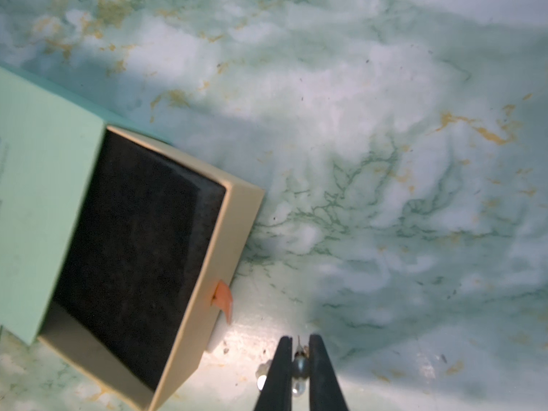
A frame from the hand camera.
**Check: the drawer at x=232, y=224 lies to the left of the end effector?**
yes

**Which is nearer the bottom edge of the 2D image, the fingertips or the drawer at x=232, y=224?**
the fingertips

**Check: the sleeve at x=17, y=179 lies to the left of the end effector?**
yes

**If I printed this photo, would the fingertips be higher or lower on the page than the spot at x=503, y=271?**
lower

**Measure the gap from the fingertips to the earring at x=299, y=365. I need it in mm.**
17 millimeters

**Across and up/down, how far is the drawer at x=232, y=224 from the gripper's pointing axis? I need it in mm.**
23 millimeters left; 44 millimeters up

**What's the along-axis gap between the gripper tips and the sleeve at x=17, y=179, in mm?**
28 millimeters

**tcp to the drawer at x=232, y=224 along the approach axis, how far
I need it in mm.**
16 millimeters

